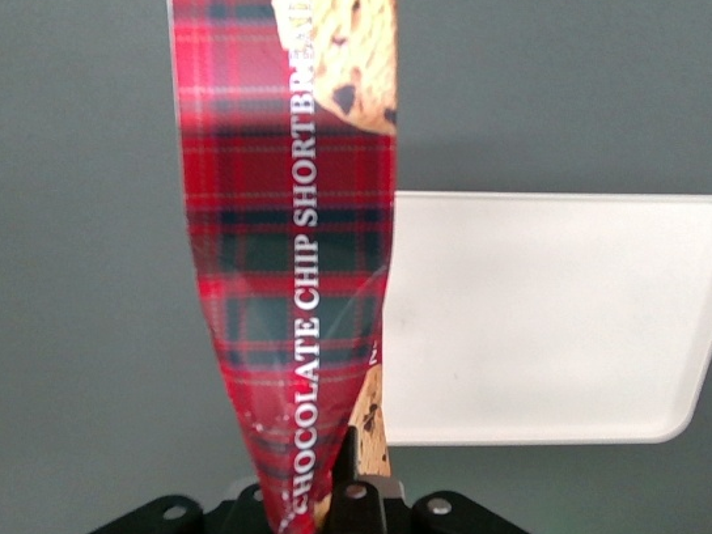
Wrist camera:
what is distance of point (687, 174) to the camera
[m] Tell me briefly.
About 0.442 m from the camera.
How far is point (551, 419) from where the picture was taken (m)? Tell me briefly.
0.528 m, roughly.
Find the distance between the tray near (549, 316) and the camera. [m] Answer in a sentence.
That's 0.488 m.
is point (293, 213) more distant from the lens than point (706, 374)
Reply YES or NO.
NO
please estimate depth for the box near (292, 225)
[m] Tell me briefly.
Close to 0.085 m.
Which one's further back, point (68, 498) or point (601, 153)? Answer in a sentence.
Point (68, 498) is deeper.
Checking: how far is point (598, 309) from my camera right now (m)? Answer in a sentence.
I'd estimate 0.487 m.
